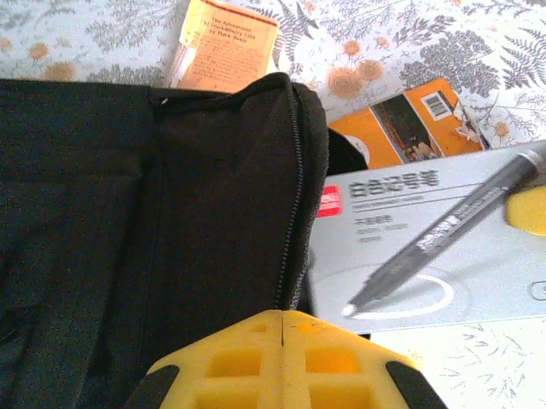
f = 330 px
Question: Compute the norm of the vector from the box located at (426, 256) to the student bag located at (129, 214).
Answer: roughly 212mm

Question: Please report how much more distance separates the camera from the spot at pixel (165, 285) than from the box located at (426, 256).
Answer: roughly 73mm

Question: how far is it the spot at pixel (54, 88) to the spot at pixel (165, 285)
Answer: roughly 196mm

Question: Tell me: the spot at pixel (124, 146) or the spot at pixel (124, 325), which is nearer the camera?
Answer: the spot at pixel (124, 325)

